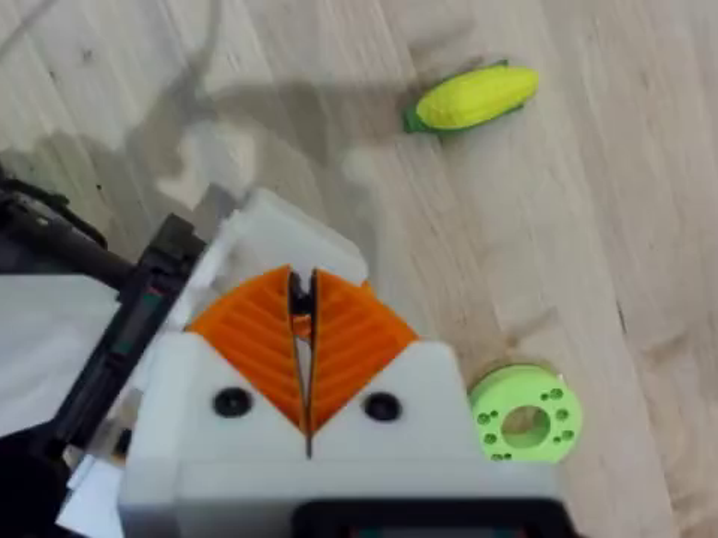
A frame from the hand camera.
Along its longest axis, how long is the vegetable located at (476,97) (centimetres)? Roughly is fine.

9

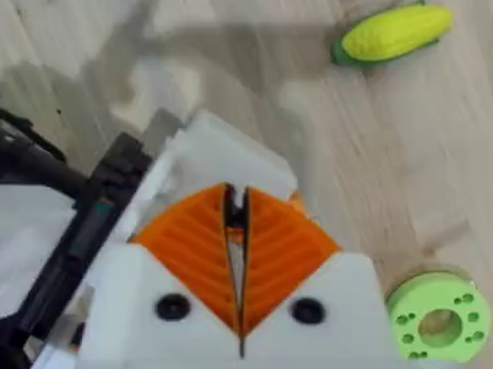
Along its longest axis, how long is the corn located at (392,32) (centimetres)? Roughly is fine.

9

